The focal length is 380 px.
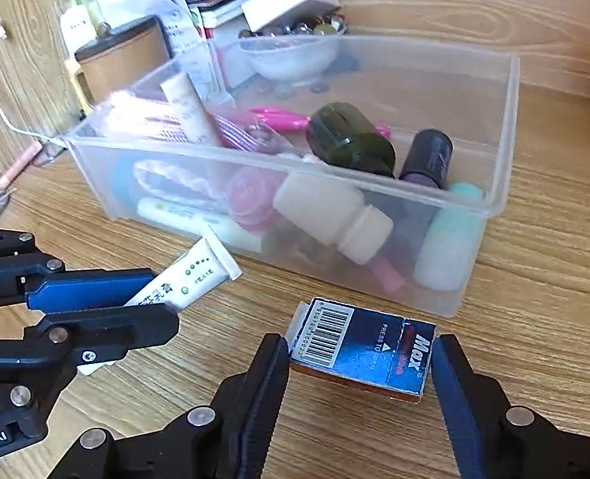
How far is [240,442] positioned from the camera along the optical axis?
74 mm

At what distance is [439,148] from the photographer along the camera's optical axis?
20.4 centimetres

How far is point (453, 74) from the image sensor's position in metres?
0.22

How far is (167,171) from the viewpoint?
7.25 inches

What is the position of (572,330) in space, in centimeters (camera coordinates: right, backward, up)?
(12.8, -13.7, -4.3)

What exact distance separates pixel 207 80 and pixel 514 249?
28.0cm

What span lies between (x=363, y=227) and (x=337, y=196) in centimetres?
1.7

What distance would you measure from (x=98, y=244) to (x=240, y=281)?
0.428 feet

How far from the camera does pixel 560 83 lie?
0.935 feet

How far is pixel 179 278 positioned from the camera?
0.15m

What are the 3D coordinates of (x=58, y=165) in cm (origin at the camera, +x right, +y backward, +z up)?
(-28.5, -38.1, 8.8)

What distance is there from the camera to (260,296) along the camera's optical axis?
192 millimetres

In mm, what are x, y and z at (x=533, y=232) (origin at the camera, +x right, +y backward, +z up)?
(134, -182, 5)

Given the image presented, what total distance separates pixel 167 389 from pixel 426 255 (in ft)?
0.43

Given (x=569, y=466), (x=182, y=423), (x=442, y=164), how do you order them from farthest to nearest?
1. (x=442, y=164)
2. (x=182, y=423)
3. (x=569, y=466)

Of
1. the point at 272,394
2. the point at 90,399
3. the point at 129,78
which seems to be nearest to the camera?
the point at 272,394

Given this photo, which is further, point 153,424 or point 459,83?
point 459,83

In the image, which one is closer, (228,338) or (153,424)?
(153,424)

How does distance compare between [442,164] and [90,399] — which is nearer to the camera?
[90,399]

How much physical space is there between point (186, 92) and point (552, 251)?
0.21 metres

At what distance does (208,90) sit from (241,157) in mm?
208

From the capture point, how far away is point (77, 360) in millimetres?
109

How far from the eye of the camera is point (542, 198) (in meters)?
0.20
